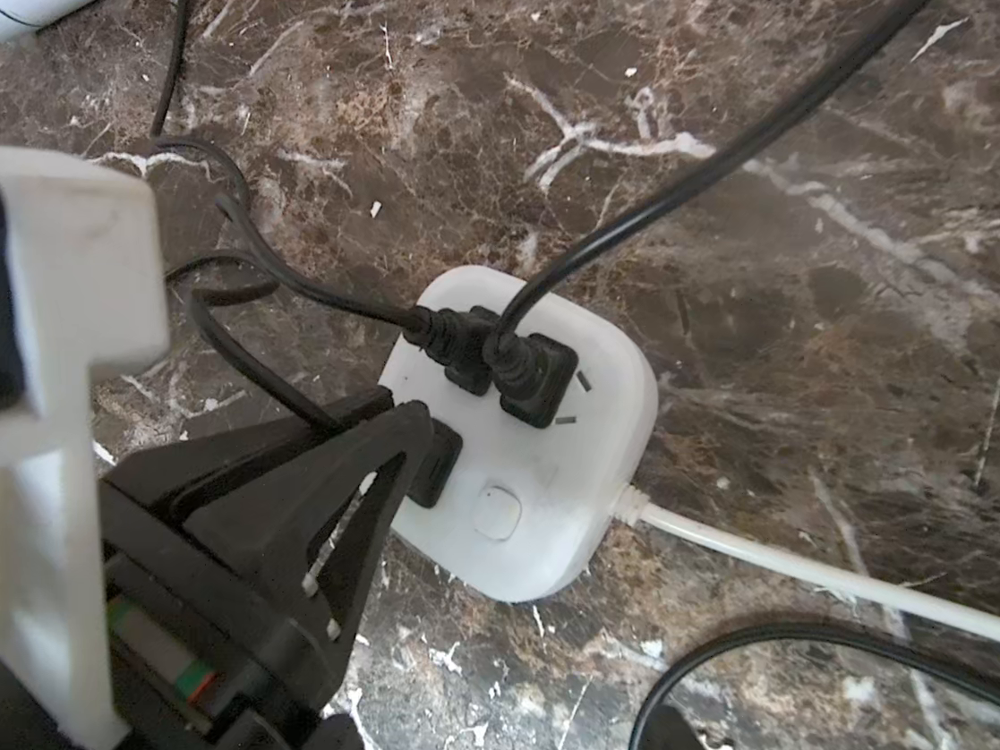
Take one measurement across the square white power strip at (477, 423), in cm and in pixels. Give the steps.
Real span ≈ 9.9 cm
Endpoints: (381, 376), (620, 493)
Span in the image = sqrt((620 - 381)^2 + (493 - 376)^2) = 266 px
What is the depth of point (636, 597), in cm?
21.2
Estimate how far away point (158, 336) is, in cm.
9.7
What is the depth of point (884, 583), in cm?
17.9
